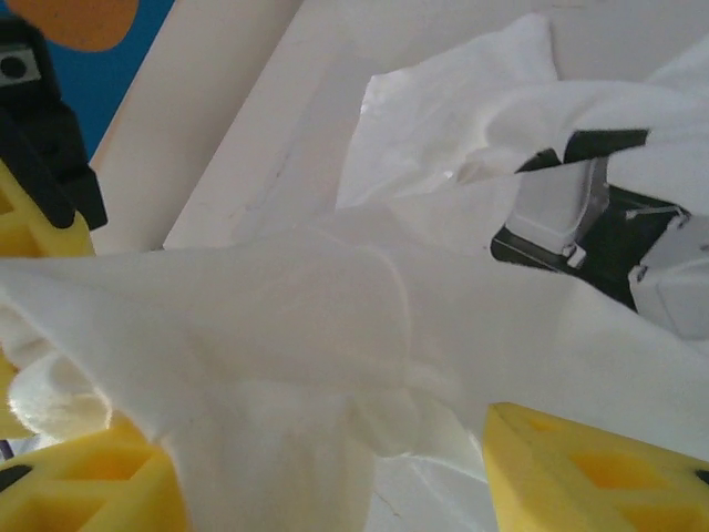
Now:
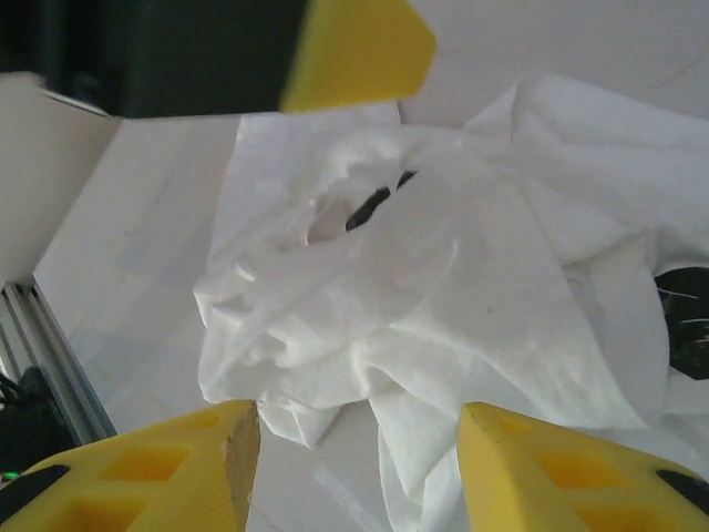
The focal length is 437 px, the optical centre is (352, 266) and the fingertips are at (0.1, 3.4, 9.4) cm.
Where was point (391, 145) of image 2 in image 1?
[547, 108]
